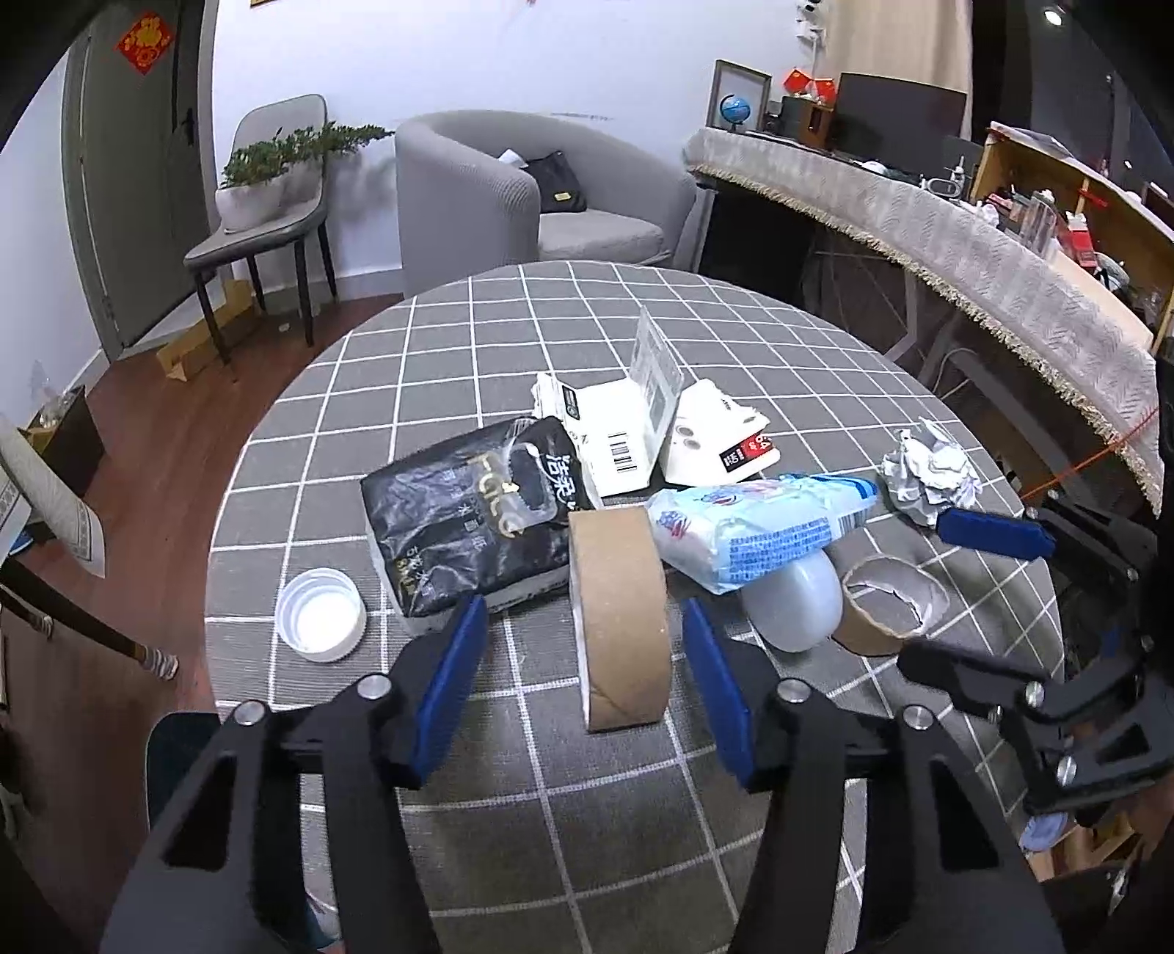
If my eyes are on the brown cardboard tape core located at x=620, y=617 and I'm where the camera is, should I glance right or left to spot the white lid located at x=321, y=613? left
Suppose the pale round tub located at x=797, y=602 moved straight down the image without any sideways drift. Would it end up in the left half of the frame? no
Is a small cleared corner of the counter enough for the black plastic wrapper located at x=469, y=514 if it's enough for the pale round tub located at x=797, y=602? no
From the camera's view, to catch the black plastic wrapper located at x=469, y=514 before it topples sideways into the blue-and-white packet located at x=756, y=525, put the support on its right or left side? right
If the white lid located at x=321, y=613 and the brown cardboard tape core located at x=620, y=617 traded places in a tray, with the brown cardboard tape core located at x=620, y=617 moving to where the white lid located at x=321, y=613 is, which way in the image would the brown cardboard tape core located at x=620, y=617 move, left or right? left
